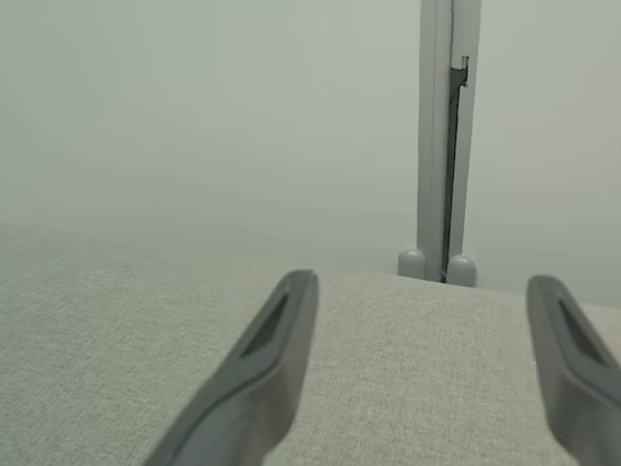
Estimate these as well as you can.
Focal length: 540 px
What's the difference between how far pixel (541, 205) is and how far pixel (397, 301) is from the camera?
Around 0.225 metres
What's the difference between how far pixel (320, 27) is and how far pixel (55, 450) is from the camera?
Around 0.377 metres
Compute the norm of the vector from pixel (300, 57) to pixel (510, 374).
Around 0.517 metres
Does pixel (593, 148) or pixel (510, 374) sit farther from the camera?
Pixel (593, 148)
